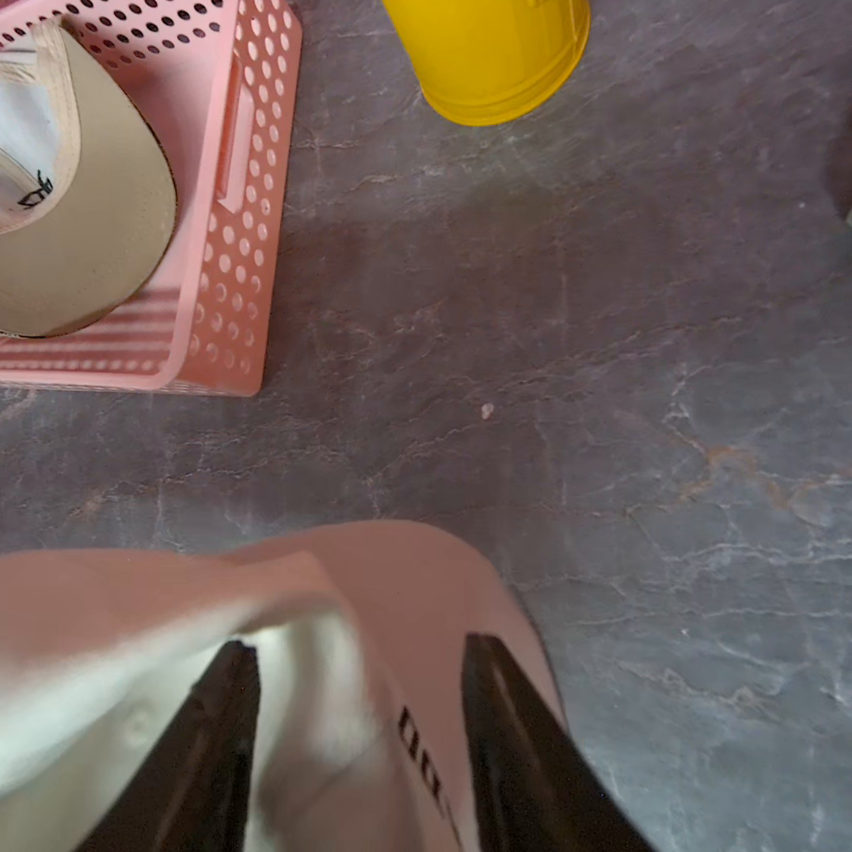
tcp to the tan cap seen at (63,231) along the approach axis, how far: 0.303 metres
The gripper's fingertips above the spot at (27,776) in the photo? yes
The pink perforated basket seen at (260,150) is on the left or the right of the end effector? left
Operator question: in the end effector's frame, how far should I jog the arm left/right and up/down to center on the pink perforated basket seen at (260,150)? 0.056 metres to the left, 0.054 metres up
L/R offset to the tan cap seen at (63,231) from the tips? 0.202 metres to the left
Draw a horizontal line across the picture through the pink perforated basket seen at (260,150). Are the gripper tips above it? no
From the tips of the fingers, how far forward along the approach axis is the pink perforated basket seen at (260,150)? 0.267 metres
